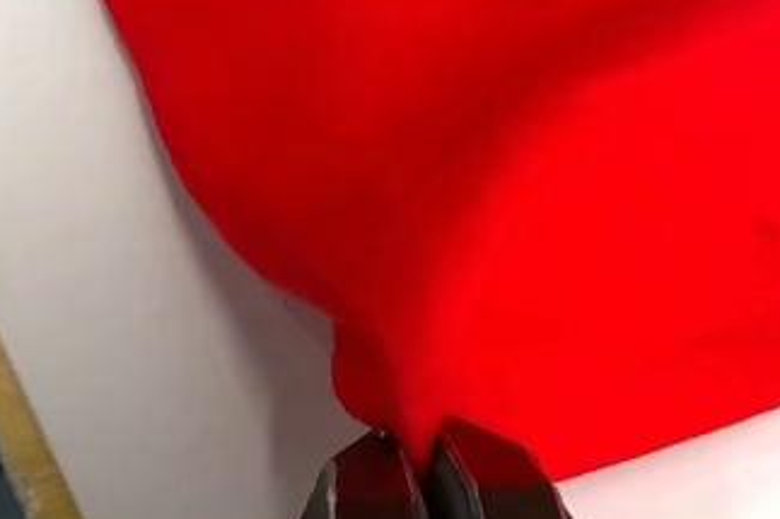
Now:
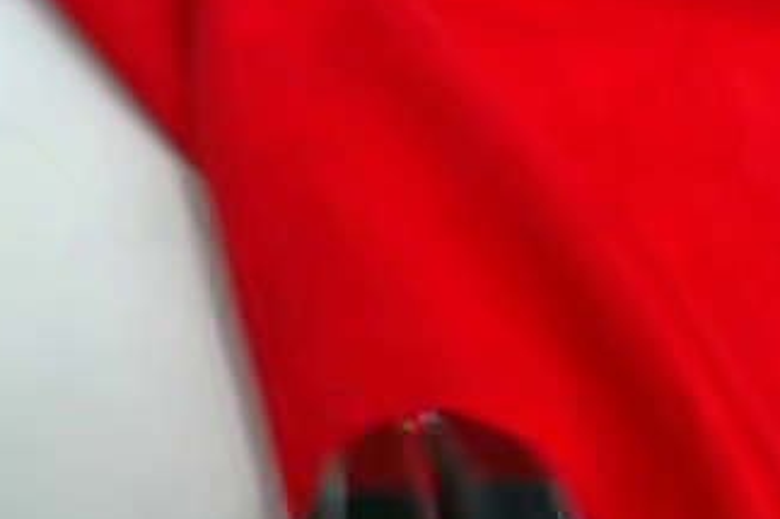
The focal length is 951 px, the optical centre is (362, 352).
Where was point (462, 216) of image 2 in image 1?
out of view
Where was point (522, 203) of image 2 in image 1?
out of view
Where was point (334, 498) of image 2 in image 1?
on the gripper
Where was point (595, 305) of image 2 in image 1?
out of view
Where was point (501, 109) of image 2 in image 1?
out of view
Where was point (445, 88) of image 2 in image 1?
out of view
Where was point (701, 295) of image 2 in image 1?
out of view
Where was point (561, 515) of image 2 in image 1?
on the gripper
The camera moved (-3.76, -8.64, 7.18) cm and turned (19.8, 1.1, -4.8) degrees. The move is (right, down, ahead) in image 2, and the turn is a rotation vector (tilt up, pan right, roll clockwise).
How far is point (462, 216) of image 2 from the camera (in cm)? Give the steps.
In image 1: out of view, so can't triangulate
Depth: about 14.1 cm
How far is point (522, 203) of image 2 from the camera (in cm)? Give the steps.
In image 1: out of view, so can't triangulate
Depth: about 14.0 cm
